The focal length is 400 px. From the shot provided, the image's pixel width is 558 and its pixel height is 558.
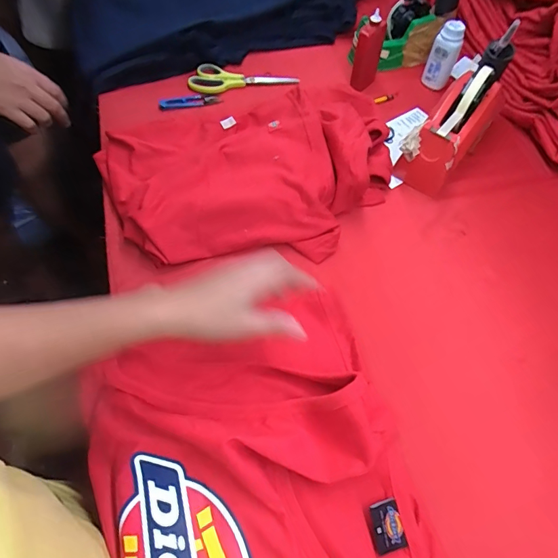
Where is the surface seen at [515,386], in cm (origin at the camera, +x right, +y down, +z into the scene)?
(27.2, 12.3, 46.3)

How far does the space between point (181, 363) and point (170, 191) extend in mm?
216

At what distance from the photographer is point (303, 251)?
52.3 cm

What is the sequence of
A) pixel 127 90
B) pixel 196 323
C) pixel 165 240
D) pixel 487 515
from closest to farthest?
pixel 196 323
pixel 487 515
pixel 165 240
pixel 127 90

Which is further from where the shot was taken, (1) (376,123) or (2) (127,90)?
(2) (127,90)

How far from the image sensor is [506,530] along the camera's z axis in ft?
1.287

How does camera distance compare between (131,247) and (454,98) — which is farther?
(454,98)

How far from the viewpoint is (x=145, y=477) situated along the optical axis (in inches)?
15.27

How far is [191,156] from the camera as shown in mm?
552

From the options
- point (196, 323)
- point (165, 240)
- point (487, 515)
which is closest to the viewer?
point (196, 323)

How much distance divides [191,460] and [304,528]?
123 millimetres

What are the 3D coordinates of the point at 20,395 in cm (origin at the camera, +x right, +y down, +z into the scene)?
(-33.3, 15.0, 51.9)

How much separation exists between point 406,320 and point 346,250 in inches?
4.61

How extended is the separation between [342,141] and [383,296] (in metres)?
0.214

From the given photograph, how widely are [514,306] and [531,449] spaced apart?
16.9 centimetres

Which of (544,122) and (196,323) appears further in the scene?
(544,122)

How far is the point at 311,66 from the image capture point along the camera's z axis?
2.484 feet

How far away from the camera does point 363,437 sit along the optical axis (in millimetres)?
372

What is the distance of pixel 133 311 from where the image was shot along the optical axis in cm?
34.4

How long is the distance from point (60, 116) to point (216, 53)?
27.5 cm

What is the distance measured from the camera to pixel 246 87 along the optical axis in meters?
0.692

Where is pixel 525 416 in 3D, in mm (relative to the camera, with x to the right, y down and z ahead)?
(274, 153, 448)

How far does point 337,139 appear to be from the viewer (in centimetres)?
54.4
